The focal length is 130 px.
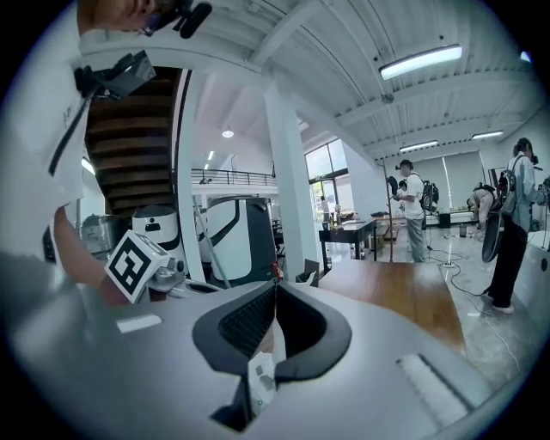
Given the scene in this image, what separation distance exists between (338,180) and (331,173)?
0.542 meters

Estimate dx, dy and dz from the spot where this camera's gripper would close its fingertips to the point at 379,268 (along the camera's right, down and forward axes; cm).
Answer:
(58.0, 22.7, 47.7)

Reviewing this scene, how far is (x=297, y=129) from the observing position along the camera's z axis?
46.26 inches

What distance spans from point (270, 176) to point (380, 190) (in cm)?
546.6

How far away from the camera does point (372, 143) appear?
2.921m

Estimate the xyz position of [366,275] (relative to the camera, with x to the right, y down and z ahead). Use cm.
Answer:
(46.2, 29.3, 55.5)

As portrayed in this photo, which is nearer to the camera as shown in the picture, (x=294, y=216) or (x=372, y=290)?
(x=372, y=290)

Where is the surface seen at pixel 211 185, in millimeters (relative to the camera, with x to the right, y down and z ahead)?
(-3023, -1557, 5617)

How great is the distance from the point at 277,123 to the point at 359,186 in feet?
16.374

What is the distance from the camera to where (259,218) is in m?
1.342

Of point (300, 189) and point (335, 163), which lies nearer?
point (300, 189)

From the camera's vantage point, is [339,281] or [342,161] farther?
[342,161]

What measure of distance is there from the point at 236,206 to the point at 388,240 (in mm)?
3939

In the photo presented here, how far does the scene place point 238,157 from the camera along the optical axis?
609.8 centimetres

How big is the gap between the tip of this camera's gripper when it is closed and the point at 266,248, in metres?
1.274

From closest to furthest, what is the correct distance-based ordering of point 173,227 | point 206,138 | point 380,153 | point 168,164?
point 173,227
point 168,164
point 380,153
point 206,138

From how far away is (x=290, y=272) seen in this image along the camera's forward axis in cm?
122.5

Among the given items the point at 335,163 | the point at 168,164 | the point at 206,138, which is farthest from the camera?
the point at 335,163

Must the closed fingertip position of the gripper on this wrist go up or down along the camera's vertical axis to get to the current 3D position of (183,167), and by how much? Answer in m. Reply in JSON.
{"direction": "up", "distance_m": 0.406}

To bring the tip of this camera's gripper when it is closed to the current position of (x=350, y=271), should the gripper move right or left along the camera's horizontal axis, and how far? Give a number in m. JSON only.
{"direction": "right", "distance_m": 0.424}

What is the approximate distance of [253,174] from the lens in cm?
695.1

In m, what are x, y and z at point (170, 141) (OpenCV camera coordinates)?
(-1.446, -1.055, 1.324)

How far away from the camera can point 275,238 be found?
1983 mm

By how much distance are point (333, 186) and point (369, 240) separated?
411.8cm

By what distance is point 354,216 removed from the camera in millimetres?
5026

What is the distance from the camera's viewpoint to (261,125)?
4.947 meters

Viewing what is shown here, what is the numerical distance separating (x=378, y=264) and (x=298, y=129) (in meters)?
1.370
